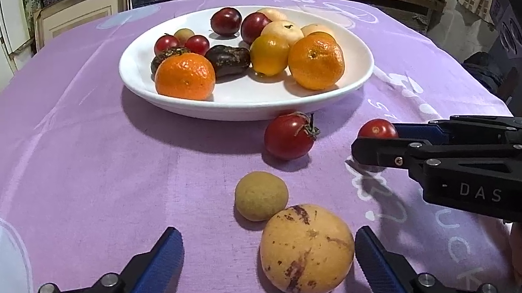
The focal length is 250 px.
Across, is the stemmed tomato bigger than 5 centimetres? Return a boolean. False
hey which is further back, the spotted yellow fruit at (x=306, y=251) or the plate plate
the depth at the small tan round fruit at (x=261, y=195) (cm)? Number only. 12.4
